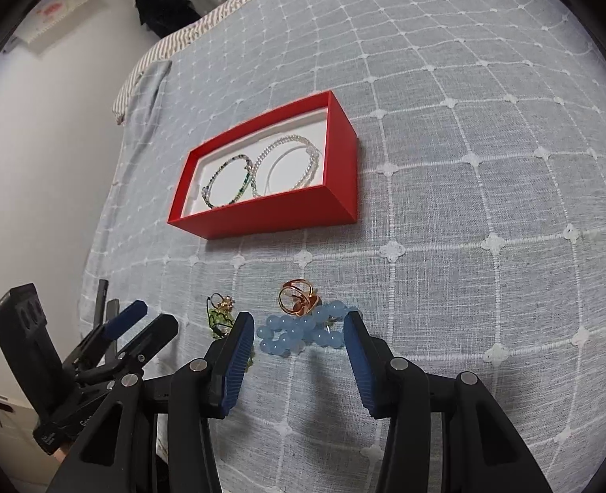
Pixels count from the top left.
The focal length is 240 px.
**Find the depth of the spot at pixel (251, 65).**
Approx. 17 inches

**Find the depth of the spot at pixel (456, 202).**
Approx. 6 inches

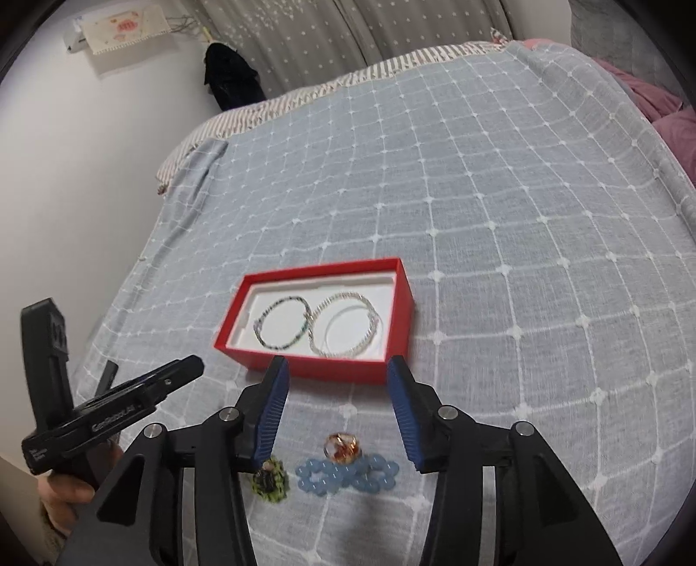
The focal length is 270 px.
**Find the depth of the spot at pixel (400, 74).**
Approx. 22 inches

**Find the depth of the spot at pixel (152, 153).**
Approx. 54 inches

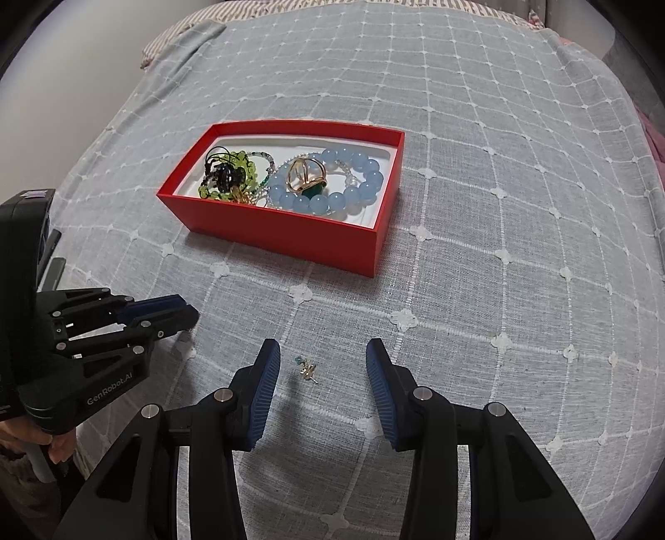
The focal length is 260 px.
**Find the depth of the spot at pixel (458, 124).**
Approx. 10 inches

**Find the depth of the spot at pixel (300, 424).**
Approx. 5 inches

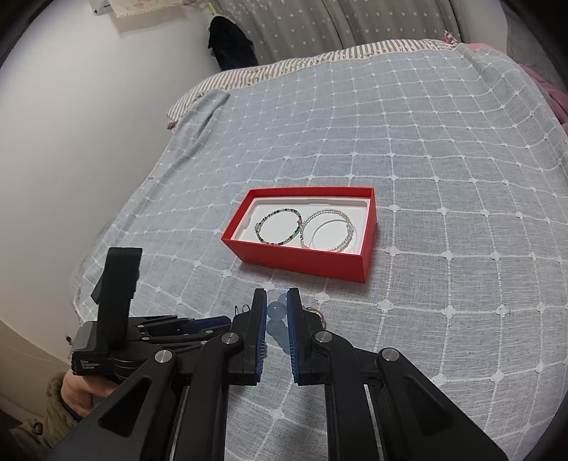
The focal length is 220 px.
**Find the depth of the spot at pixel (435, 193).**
Approx. 10 inches

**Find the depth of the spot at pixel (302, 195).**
Approx. 12 inches

